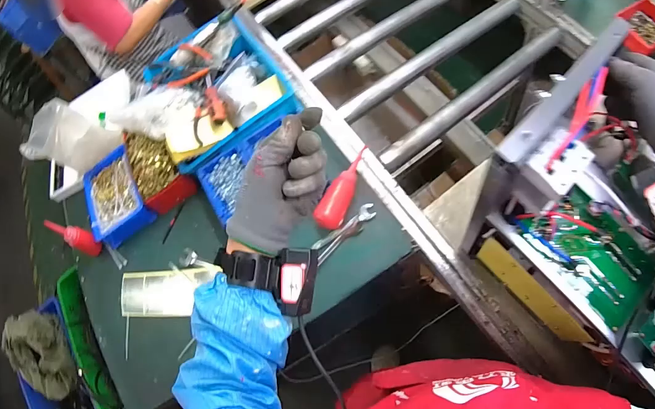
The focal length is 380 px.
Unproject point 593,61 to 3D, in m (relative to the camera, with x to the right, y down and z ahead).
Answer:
(0.263, -0.134, 0.288)

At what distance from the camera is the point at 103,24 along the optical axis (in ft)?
2.896

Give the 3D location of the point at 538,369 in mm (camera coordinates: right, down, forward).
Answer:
(354, 300, 542)

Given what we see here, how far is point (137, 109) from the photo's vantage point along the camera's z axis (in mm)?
752

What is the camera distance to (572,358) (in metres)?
0.508

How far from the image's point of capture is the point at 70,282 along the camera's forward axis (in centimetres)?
116.1

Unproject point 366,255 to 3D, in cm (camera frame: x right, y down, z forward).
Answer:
(6.8, 9.1, 67.1)

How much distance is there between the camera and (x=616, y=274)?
1.086 ft

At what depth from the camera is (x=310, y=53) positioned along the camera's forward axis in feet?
4.192

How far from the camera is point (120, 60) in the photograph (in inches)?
41.72

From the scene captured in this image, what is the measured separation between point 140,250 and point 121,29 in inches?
25.89

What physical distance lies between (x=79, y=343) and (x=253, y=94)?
114.8cm

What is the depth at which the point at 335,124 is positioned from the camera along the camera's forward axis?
0.787 m

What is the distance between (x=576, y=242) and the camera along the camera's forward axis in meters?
0.356

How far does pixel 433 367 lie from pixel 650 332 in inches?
11.37

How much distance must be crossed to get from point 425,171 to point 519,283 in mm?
682
